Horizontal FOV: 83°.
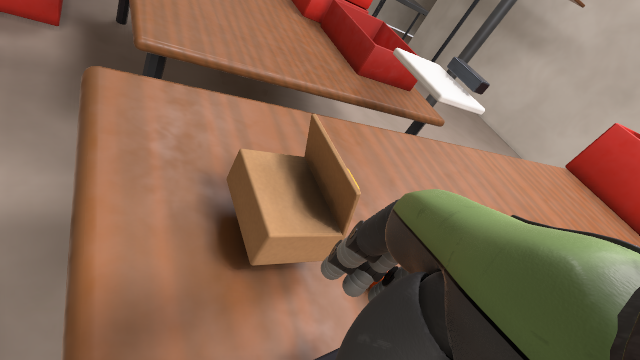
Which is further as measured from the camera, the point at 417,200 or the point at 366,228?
the point at 366,228

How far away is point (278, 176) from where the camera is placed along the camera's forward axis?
15.42 inches

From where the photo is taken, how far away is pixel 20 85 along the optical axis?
1494mm

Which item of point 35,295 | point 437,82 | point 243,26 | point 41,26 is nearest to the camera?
point 35,295

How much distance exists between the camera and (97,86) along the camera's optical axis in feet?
1.55

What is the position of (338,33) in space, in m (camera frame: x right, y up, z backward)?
(0.095, 0.751, -1.853)

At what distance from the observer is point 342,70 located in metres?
1.66

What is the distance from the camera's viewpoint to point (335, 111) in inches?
109.23

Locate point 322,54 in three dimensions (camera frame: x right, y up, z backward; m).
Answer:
(0.012, 0.585, -1.687)

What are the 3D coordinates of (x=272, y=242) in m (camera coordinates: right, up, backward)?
(-0.044, -0.058, -0.334)

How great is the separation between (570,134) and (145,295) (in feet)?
15.16

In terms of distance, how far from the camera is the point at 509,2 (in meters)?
3.23

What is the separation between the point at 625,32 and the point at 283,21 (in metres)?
3.74

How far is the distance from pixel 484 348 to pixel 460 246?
0.084 ft

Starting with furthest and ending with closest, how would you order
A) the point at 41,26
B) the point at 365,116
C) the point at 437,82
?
the point at 365,116
the point at 41,26
the point at 437,82

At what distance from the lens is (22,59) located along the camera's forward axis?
5.263 ft

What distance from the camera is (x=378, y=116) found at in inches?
122.77

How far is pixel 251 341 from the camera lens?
32.8cm

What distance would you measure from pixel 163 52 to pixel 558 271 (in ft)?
3.97

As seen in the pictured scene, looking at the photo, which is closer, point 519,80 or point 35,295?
point 35,295

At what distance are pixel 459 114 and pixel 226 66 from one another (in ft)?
12.54

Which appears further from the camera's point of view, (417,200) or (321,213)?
(321,213)

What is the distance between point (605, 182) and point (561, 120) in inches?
126.98
